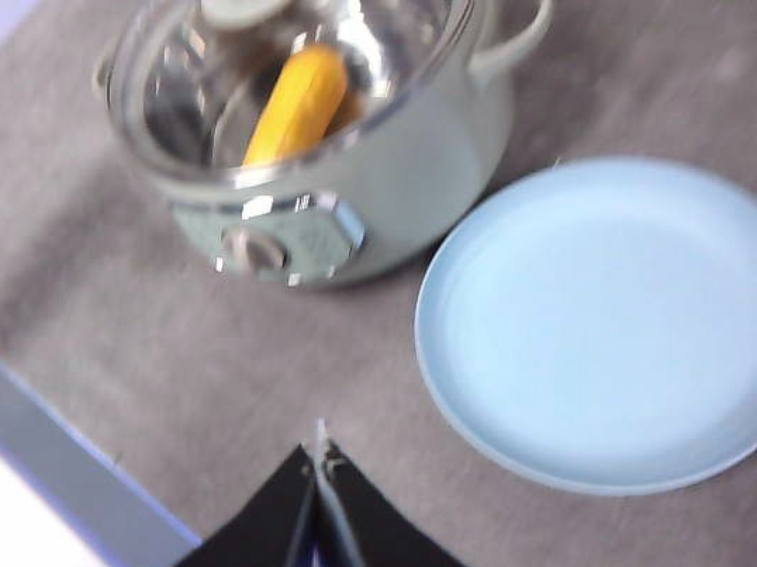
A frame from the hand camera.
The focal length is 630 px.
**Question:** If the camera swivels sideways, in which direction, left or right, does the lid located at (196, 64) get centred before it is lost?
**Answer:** left

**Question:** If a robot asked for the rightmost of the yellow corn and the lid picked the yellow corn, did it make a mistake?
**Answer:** no

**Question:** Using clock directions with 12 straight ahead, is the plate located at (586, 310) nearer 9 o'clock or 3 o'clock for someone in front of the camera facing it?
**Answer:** 9 o'clock

